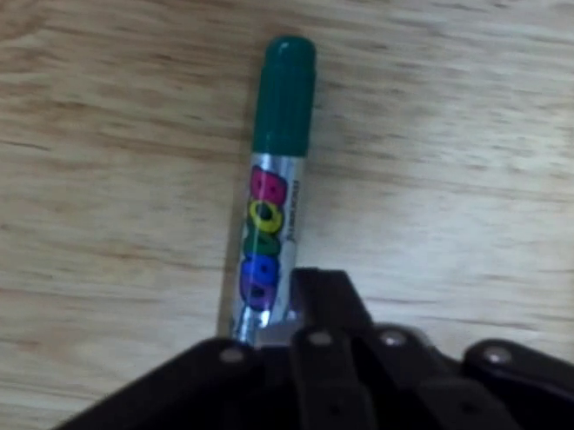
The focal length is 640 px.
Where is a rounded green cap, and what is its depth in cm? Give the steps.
Pixel: (284, 102)
Edges: (279, 155), (292, 35)
Span in pixels = sqrt((292 - 279)^2 + (155 - 35)^2) = 121 px
Physical span ≈ 3.4 cm
Depth = focal length * physical span / span in pixels = 640 * 3.4 / 121 = 18.0 cm
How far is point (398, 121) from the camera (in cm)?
19.7
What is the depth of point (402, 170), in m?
0.20
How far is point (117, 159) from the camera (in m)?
0.20
